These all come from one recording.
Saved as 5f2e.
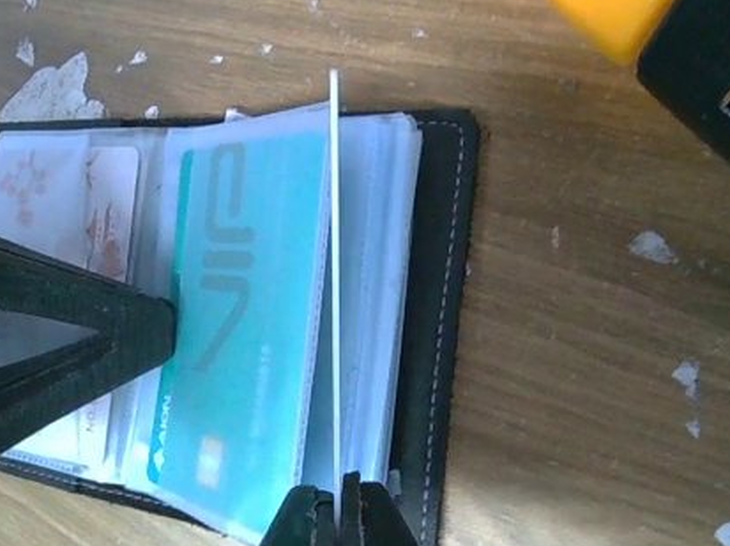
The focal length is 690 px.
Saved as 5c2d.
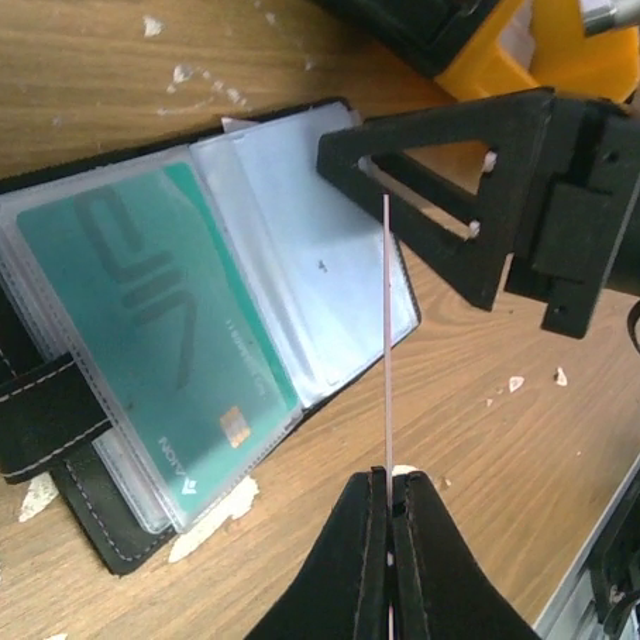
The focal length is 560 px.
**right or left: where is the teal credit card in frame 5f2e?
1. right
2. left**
2

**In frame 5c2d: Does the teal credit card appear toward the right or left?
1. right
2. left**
2

